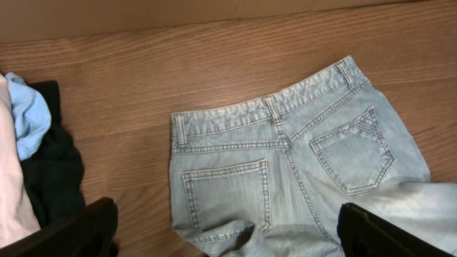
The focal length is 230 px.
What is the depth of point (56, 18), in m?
0.320
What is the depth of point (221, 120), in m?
0.385
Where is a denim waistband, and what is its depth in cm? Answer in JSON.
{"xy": [208, 121], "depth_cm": 38.1}
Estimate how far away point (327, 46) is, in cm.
43.2
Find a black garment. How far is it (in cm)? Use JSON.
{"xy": [53, 168], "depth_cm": 31.9}
